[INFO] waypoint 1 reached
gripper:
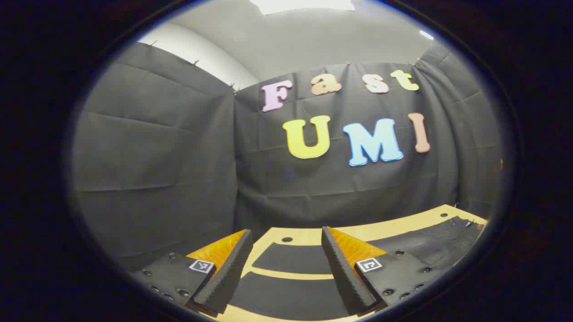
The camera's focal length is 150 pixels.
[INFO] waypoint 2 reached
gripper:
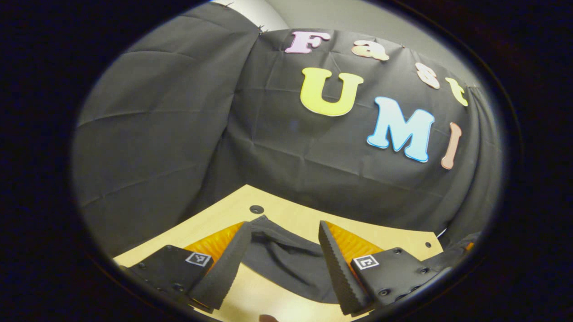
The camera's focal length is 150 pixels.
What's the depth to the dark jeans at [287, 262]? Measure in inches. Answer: About 12.2 inches.
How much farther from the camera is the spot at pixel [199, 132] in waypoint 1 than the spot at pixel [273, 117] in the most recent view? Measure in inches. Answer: 8.4 inches.
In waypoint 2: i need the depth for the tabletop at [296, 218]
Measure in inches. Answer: About 22.0 inches.
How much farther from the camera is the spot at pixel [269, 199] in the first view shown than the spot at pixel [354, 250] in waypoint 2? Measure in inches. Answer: 44.6 inches.
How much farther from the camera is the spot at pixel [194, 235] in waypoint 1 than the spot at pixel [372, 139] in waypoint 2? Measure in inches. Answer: 5.6 inches.
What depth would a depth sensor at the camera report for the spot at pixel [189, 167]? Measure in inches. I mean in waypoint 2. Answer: About 37.3 inches.
